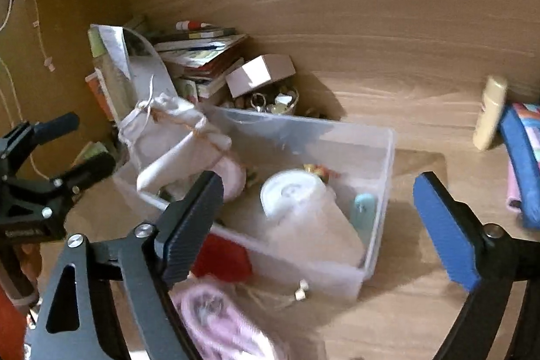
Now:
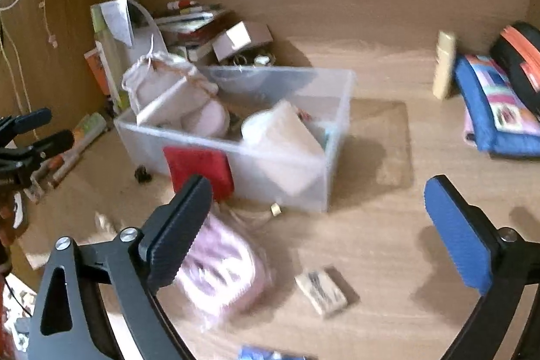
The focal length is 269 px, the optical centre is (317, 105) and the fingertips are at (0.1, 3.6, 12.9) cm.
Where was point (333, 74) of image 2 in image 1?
[369, 129]
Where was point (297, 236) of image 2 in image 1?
[324, 325]
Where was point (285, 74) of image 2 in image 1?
[310, 125]
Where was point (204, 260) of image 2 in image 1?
[223, 350]
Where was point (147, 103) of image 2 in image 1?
[149, 162]
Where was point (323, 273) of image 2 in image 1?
out of view
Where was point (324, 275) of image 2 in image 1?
out of view
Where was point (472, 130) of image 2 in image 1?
[518, 199]
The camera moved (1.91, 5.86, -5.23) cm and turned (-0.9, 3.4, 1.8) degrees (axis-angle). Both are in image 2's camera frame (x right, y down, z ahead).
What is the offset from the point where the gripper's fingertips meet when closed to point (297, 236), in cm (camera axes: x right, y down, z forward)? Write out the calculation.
In image 1: (324, 325)
Lens distortion: too large to triangulate
Estimated depth ≈ 22.1 cm
Right of the camera ≈ -1.7 cm
Down from the camera ≈ 11.8 cm
From the fingertips = (right, down, depth) − fingertips = (-1.7, 11.8, 22.1) − (0.1, 3.6, 12.9) = (-1.8, 8.2, 9.2) cm
Would closing now pinch that exact spot? no
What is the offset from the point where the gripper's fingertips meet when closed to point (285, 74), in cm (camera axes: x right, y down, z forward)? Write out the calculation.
In image 1: (310, 125)
Lens distortion: small
With the camera's turn undone = (310, 125) rotated by (0.9, -3.4, -1.8) degrees = (295, 121)
Shift in y = 121 − 74 = 47 px
Pixels from centre = 121 − 105 = 16 px
Depth = (focal length × move down − pixels from centre × move ahead) / shift = (269 × 5.86 − 16 × (-5.23)) / 47 = (1576.34 − (-83.68)) / 47 = 1660.02 / 47 = 35.3 cm
Right of the camera = (x − centre x) × depth / focal length = (285 − 317) × 35.3 / 269 = -4.2 cm
Down from the camera = (y − centre y) × depth / focal length = (74 − 105) × 35.3 / 269 = -4.1 cm
From the fingertips = (right, down, depth) − fingertips = (-4.2, -4.1, 35.3) − (0.1, 3.6, 12.9) = (-4.3, -7.7, 22.4) cm
Would closing now pinch that exact spot? no
